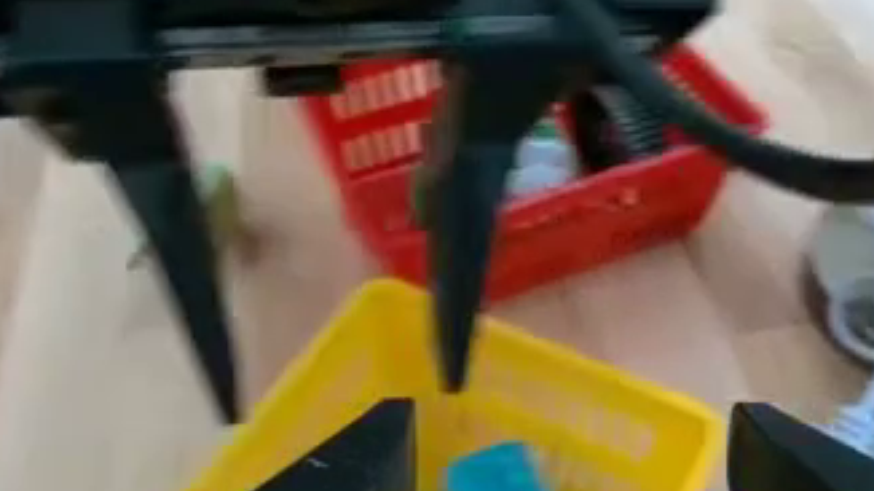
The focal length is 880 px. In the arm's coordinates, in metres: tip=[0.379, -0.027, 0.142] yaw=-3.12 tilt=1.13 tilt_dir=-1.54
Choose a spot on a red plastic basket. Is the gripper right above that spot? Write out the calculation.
Red plastic basket: at (577, 226)
Where the gripper would land: below the image
Error right in the image ≈ 0.017 m
Error up in the image ≈ 0.174 m
Image right, in the arm's axes = (cos(yaw), sin(yaw)) = (cos(-3.12), sin(-3.12)) = (-1.000, -0.022)
Image up, in the arm's axes = (-sin(yaw), cos(yaw)) = (0.022, -1.000)
Move = error right × image right + error up × image up = 0.017 × (-1.000, -0.022) + 0.174 × (0.022, -1.000) = (-0.013, -0.174) m
Goal = tip + move = (0.379, -0.027) + (-0.013, -0.174) = (0.366, -0.201) m
Length of the move = √((-0.013)² + (-0.174)²) = 0.174 m
Lined up (within 0.02 m)? 0.174 ≥ 0.02, so no
